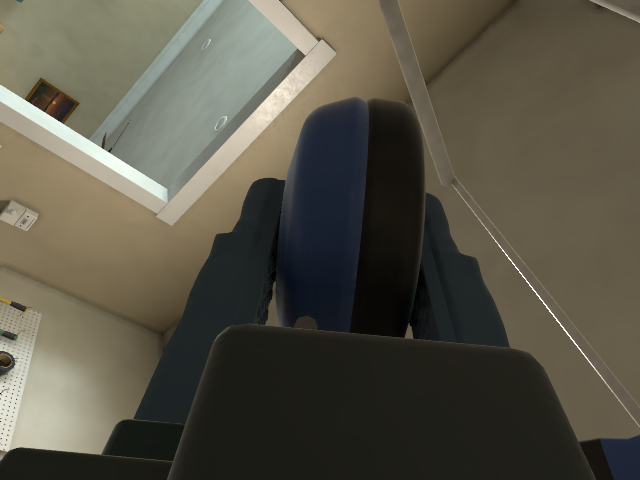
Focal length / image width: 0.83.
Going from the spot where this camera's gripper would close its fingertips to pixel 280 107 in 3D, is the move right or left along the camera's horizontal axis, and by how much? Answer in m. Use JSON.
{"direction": "left", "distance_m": 0.227}

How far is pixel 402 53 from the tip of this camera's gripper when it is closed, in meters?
0.274

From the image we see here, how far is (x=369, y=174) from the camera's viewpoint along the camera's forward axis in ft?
0.378

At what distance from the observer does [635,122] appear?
2.068 m

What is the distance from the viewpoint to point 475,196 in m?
2.453

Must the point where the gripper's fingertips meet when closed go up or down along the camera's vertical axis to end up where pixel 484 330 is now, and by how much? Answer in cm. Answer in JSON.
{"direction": "down", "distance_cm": 2.7}

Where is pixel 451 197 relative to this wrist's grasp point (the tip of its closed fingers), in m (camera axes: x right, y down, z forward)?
(0.618, -0.193, 2.387)

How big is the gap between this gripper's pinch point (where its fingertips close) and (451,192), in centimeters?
249.2

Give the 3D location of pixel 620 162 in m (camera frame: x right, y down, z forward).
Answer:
(1.136, -0.293, 2.030)

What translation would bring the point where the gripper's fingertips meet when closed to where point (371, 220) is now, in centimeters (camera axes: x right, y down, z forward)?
(0.3, 0.5, -5.5)

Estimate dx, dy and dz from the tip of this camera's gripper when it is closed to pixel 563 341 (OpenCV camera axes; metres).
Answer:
(0.832, 0.360, 1.683)

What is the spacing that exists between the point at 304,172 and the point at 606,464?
190 millimetres

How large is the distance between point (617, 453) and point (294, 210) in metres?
0.187

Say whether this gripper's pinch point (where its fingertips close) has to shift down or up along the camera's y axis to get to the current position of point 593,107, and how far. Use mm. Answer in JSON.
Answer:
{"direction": "up", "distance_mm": 543}

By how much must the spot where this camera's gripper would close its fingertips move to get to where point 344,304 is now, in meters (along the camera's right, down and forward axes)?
(-0.002, 0.024, -0.051)

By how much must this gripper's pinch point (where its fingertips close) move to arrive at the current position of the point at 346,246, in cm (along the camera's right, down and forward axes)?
(-0.2, 1.1, -5.5)

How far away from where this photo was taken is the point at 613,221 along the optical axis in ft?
6.352

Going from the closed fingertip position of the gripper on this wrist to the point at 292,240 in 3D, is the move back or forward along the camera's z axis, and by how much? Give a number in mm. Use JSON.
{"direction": "back", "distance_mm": 50}

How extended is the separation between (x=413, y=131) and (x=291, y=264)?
0.041 meters

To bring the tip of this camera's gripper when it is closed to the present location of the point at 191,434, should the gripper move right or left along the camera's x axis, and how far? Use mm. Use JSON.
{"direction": "left", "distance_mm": 17}
